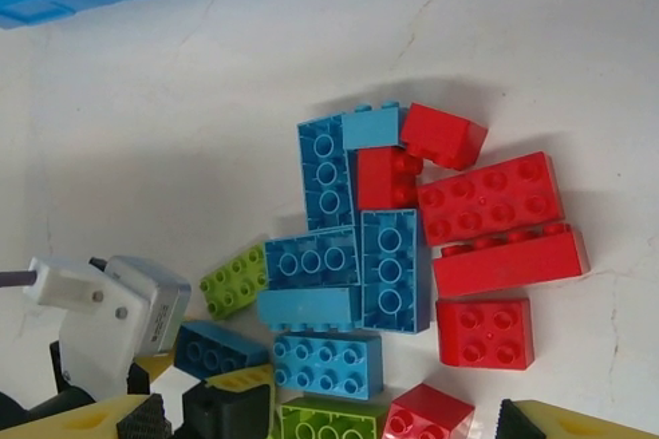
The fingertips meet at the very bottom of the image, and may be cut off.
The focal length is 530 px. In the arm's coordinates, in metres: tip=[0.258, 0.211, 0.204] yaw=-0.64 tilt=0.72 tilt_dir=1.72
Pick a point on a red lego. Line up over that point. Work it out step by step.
Red lego: at (509, 194)
Spot straight below the gripper: (534, 313)
Offset right in the image ≈ -0.009 m
Offset up in the image ≈ 0.056 m
Image right, in the arm's axes = (cos(yaw), sin(yaw)) = (cos(-0.64), sin(-0.64)) = (0.802, -0.597)
Image up, in the arm's axes = (-sin(yaw), cos(yaw)) = (0.597, 0.802)
Move = offset right * image right + offset up * image up = -0.009 * (0.802, -0.597) + 0.056 * (0.597, 0.802) = (0.026, 0.050) m
New position = tip + move = (0.258, 0.211) + (0.026, 0.050) = (0.284, 0.261) m
Length of the move = sqrt(0.026^2 + 0.050^2) = 0.056 m
Lined up before the move (within 0.02 m)? 0.056 >= 0.02, so no
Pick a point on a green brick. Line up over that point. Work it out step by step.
Green brick: at (324, 431)
Spot straight below the gripper: (534, 313)
Offset right in the image ≈ -0.112 m
Offset up in the image ≈ -0.074 m
Image right, in the arm's axes = (cos(yaw), sin(yaw)) = (cos(-0.64), sin(-0.64)) = (0.802, -0.597)
Image up, in the arm's axes = (-sin(yaw), cos(yaw)) = (0.597, 0.802)
Move = offset right * image right + offset up * image up = -0.112 * (0.802, -0.597) + (-0.074) * (0.597, 0.802) = (-0.134, 0.008) m
New position = tip + move = (0.258, 0.211) + (-0.134, 0.008) = (0.124, 0.219) m
Length of the move = sqrt((-0.134)^2 + 0.008^2) = 0.134 m
Lined up before the move (within 0.02 m)? 0.134 >= 0.02, so no
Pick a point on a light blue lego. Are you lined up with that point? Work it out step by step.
Light blue lego: at (343, 367)
Spot straight below the gripper: (534, 313)
Offset right in the image ≈ -0.099 m
Offset up in the image ≈ -0.036 m
Image right, in the arm's axes = (cos(yaw), sin(yaw)) = (cos(-0.64), sin(-0.64)) = (0.802, -0.597)
Image up, in the arm's axes = (-sin(yaw), cos(yaw)) = (0.597, 0.802)
Move = offset right * image right + offset up * image up = -0.099 * (0.802, -0.597) + (-0.036) * (0.597, 0.802) = (-0.101, 0.030) m
New position = tip + move = (0.258, 0.211) + (-0.101, 0.030) = (0.157, 0.241) m
Length of the move = sqrt((-0.101)^2 + 0.030^2) = 0.105 m
Lined up (within 0.02 m)? 0.105 >= 0.02, so no
